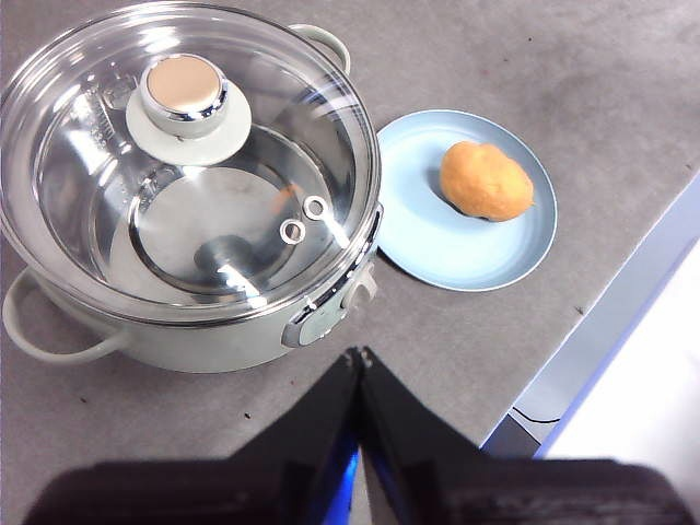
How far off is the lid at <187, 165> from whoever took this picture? 293mm
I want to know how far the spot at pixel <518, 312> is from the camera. 466mm
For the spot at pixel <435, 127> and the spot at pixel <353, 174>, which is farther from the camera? the spot at pixel <435, 127>
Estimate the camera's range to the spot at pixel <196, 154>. 291mm
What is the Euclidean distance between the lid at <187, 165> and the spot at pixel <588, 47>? 547mm
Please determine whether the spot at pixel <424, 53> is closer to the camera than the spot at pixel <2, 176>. nope
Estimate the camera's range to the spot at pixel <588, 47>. 619mm
